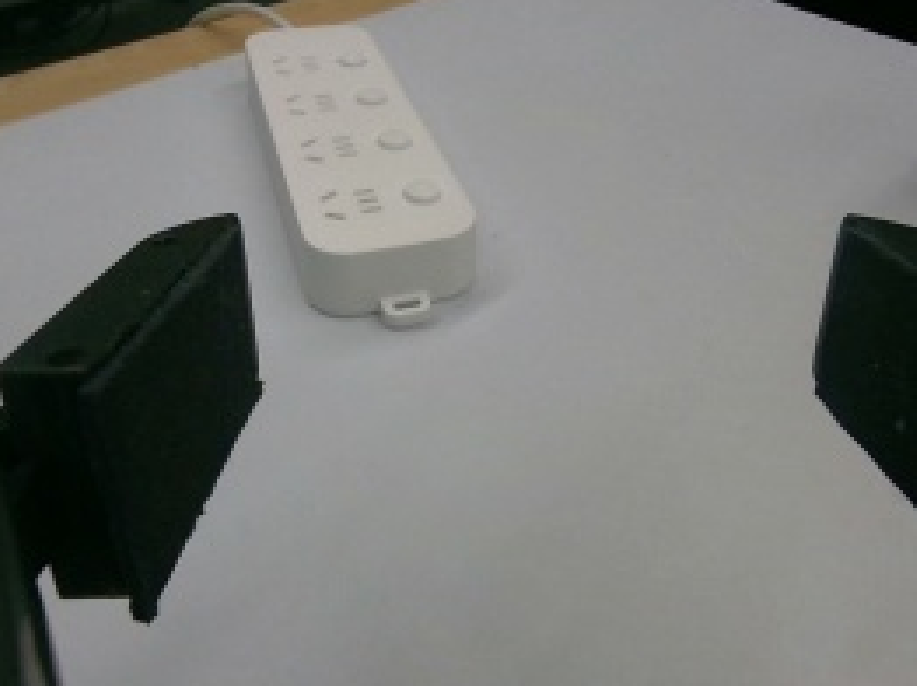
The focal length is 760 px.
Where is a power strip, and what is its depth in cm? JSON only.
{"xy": [376, 211], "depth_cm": 29.5}
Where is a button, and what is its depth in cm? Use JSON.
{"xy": [425, 194], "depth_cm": 30.2}
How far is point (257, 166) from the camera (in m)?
0.371
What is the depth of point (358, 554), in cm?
22.2
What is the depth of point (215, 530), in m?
0.225
